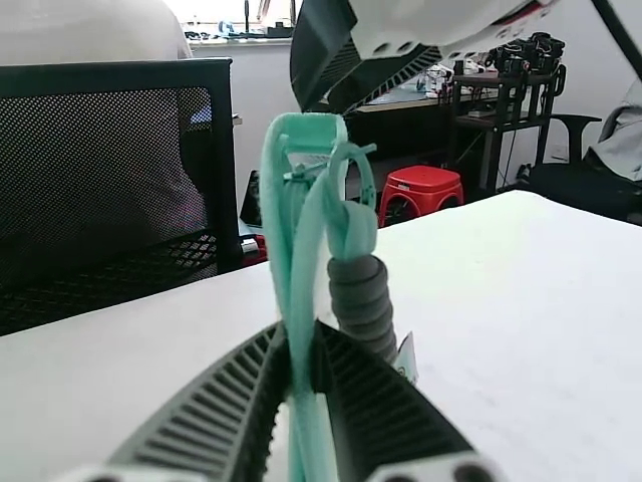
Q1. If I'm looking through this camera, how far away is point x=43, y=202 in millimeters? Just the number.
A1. 622

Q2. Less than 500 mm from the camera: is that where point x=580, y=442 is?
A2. Yes.

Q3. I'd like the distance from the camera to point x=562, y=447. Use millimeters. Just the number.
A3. 270

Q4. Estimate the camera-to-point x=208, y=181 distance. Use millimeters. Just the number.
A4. 725

